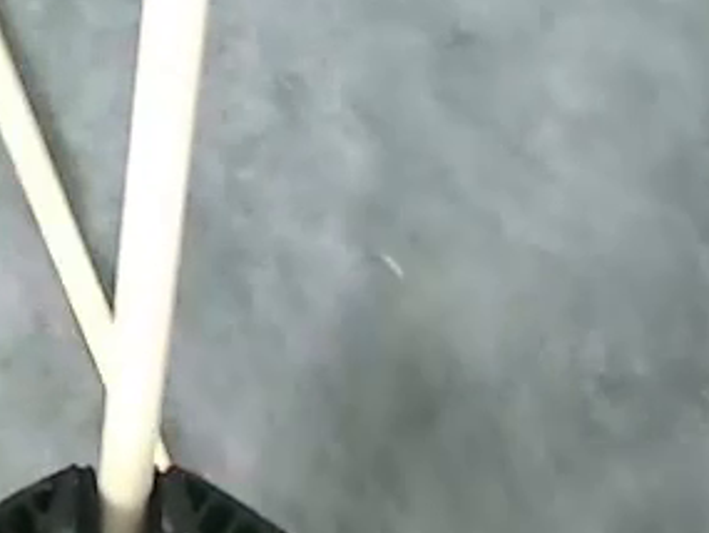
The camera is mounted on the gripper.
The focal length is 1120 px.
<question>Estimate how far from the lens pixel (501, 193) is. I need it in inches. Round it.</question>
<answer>8in</answer>
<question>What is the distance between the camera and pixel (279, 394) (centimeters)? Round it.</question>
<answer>20cm</answer>
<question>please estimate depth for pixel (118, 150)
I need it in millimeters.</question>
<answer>182mm</answer>
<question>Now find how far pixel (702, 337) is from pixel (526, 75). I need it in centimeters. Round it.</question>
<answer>6cm</answer>
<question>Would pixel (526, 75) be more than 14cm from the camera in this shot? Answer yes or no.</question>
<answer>yes</answer>
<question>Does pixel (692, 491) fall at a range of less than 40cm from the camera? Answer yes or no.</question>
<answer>yes</answer>
